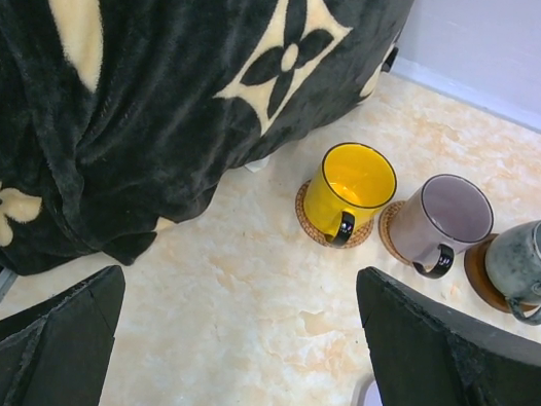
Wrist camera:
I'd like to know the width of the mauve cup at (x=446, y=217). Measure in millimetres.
The mauve cup at (x=446, y=217): about 80 mm.
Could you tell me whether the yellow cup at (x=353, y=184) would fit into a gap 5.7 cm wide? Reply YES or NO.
NO
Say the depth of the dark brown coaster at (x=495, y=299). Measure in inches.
19.7 in or so.
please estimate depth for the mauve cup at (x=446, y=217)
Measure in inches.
Close to 20.0 in.
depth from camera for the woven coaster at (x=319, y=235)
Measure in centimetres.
Close to 50.5 cm.
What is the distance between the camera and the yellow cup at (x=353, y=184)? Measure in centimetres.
51.9 cm.
